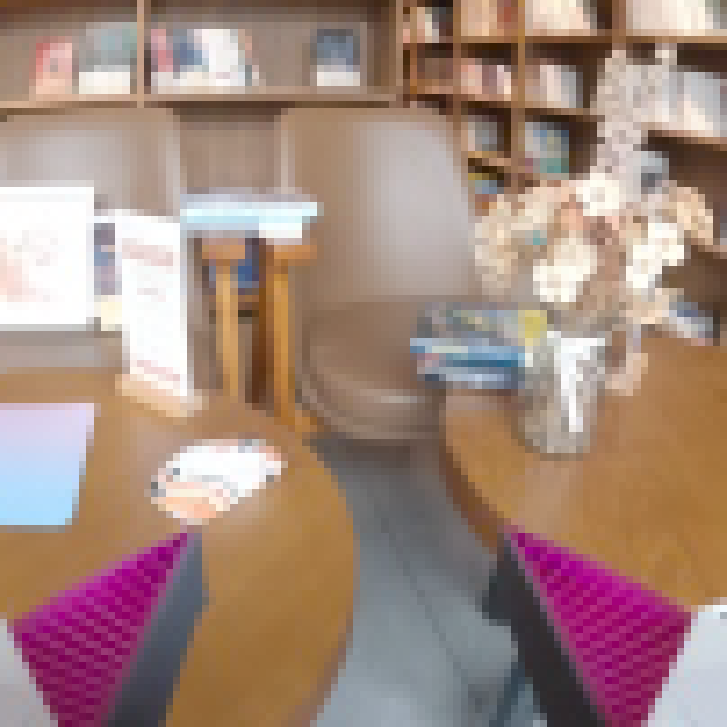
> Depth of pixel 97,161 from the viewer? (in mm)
about 1129 millimetres
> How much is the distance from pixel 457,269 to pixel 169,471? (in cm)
about 95.4 centimetres
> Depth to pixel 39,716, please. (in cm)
about 7.5 centimetres
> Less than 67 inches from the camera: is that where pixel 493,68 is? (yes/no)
no
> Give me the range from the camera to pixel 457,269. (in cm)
about 134.4 centimetres
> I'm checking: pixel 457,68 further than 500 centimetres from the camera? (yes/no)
no
